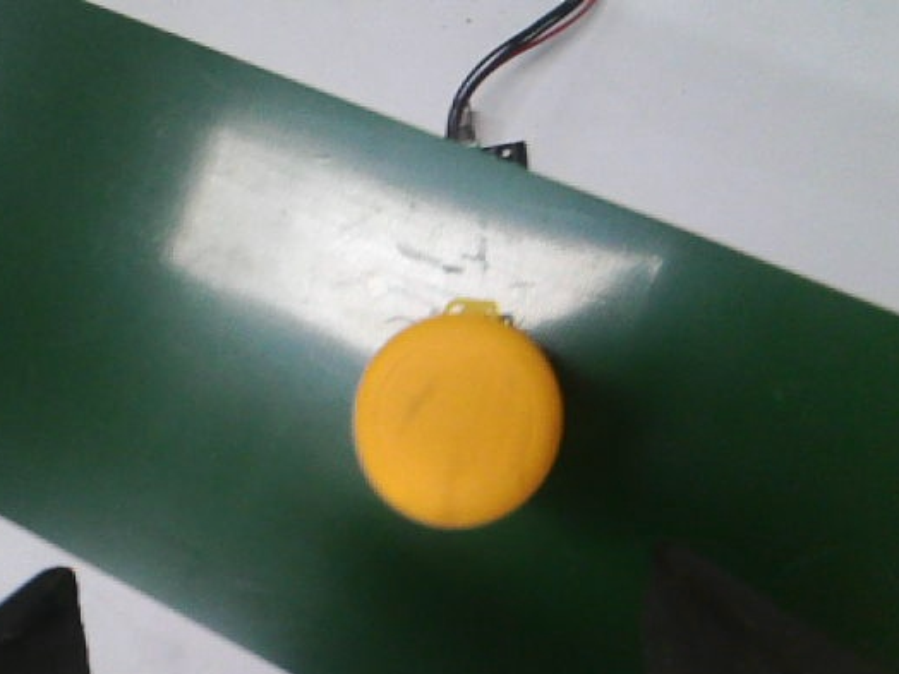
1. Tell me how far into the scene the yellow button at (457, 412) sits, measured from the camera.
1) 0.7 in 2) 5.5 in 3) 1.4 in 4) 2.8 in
2
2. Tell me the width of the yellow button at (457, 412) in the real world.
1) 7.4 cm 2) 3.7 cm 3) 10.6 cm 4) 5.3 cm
2
